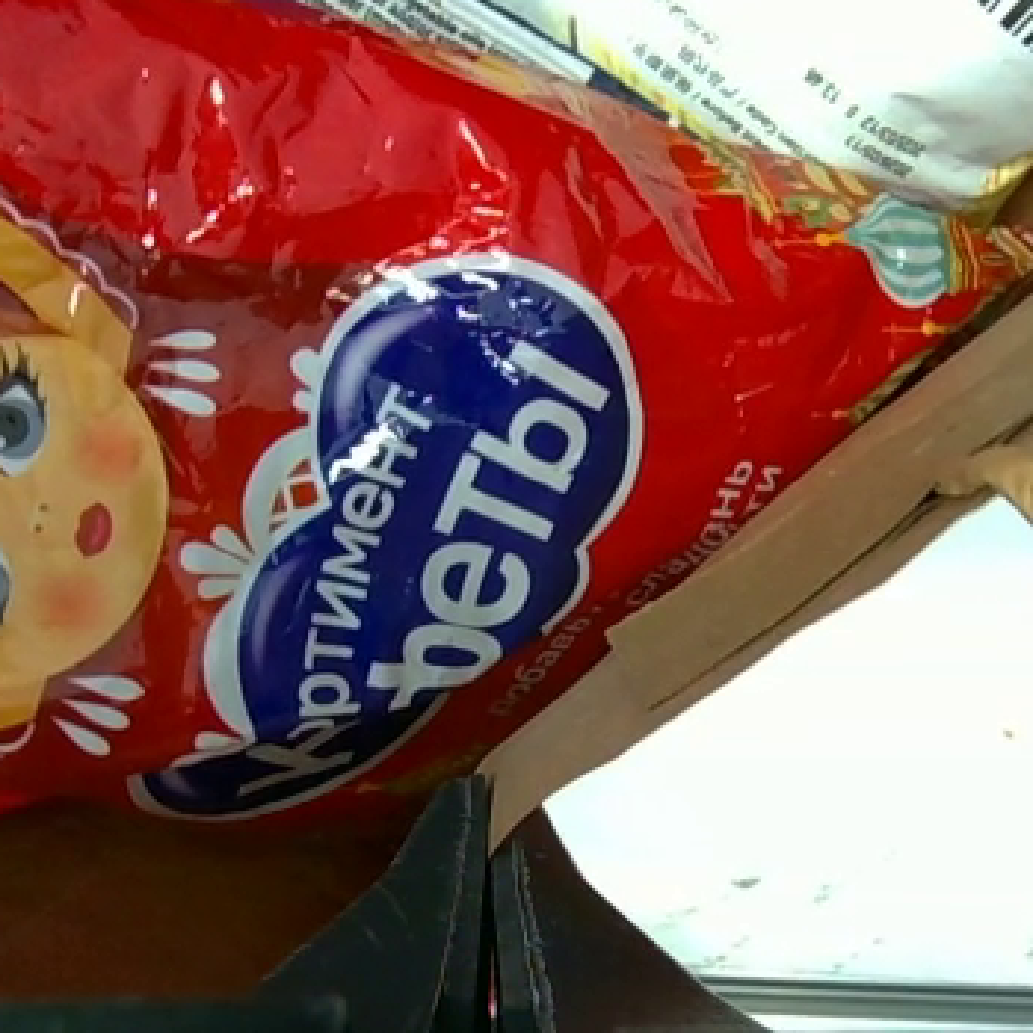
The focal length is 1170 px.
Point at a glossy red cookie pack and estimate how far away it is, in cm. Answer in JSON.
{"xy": [184, 442], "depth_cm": 14.5}
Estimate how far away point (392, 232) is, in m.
0.15
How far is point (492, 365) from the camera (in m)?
0.15
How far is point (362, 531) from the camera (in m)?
0.15
